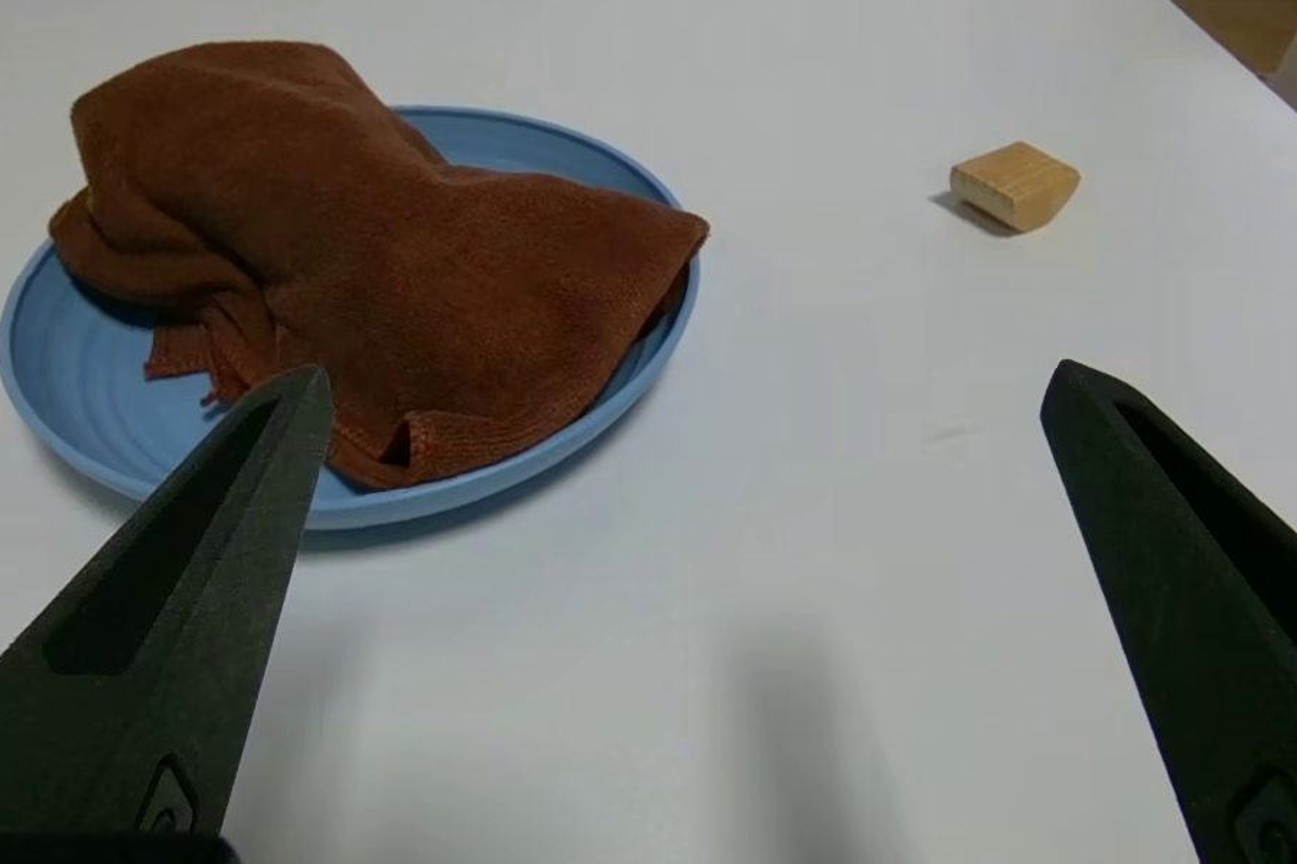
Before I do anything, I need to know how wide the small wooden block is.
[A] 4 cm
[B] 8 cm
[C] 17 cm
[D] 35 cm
[A] 4 cm
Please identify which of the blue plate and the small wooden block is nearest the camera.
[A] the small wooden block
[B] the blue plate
[B] the blue plate
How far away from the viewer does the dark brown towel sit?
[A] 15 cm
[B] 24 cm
[B] 24 cm
